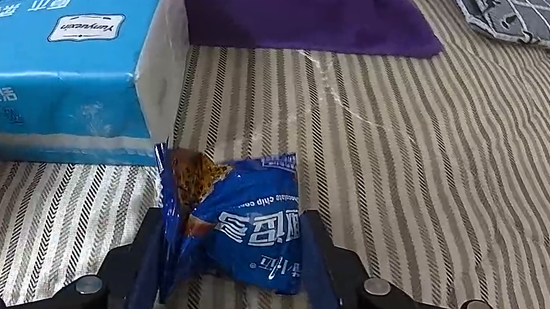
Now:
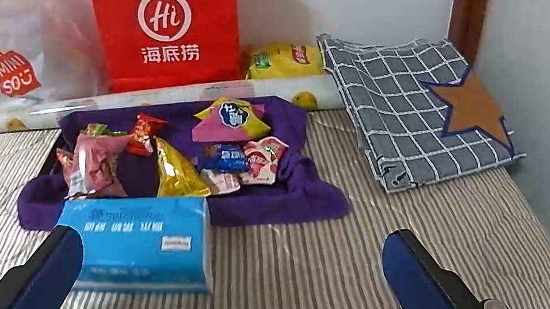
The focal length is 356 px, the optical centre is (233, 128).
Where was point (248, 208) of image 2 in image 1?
[264, 9]
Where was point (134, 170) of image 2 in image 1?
out of view
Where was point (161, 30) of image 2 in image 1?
out of view
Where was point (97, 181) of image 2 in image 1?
out of view
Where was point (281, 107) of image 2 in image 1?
out of view
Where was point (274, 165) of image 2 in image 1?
out of view
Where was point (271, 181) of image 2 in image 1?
out of view
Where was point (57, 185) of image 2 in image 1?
out of view
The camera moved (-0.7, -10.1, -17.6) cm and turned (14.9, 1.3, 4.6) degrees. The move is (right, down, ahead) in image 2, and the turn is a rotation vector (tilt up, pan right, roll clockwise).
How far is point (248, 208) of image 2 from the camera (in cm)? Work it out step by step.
Match in image 1: (264, 9)
Lens distortion: too large to triangulate
Depth by eye ≈ 36.7 cm
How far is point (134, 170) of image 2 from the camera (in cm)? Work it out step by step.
Match in image 1: out of view, so can't triangulate
Depth by eye ≈ 46.1 cm
